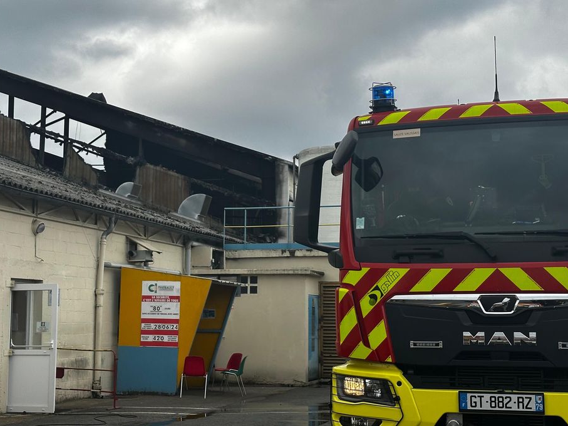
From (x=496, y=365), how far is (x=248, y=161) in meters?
25.3

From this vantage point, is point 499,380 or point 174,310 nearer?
point 499,380

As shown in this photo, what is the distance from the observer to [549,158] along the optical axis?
20.0 feet

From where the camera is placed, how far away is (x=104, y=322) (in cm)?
1691

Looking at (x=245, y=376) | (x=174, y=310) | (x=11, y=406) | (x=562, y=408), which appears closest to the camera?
(x=562, y=408)

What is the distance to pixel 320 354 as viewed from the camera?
20.9 metres

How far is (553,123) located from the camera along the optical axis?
619 cm

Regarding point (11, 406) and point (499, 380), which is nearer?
point (499, 380)

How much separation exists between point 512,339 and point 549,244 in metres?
0.70

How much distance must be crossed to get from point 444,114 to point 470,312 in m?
1.60

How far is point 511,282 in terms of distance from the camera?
5.70m

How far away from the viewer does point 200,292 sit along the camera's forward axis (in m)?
17.4

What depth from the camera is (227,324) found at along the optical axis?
65.7ft

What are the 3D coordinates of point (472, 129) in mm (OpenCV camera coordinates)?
(1413, -627, 6328)

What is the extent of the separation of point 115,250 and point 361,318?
12127mm

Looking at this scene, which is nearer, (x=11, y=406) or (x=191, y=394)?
(x=11, y=406)

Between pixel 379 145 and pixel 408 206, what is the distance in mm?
587

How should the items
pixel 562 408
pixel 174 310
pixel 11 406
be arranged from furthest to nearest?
pixel 174 310
pixel 11 406
pixel 562 408

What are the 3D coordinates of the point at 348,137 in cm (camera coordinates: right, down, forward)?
(50, -58, 648)

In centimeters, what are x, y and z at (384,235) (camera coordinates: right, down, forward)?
(74, 17, 619)

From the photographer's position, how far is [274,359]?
20.2 meters

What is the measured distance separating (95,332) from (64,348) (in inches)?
40.8

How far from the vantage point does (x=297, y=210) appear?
6.47 m
